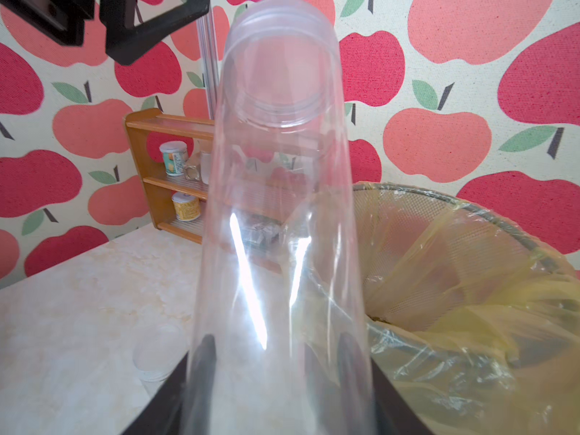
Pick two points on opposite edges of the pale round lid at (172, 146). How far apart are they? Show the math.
Physical size ≈ 7.1 cm
Endpoints: (159, 147), (186, 145)
Apparent size = √((186 - 159)² + (147 - 145)²) = 27 px
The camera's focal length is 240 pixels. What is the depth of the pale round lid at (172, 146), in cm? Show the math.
Depth = focal length × physical size / apparent size = 240 × 7.1 / 27 = 63.1 cm
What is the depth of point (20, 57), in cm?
50.1
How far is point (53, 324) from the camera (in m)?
0.481
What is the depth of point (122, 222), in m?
0.767
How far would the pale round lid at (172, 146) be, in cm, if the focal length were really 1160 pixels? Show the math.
Depth = focal length × physical size / apparent size = 1160 × 7.1 / 27 = 305.0 cm
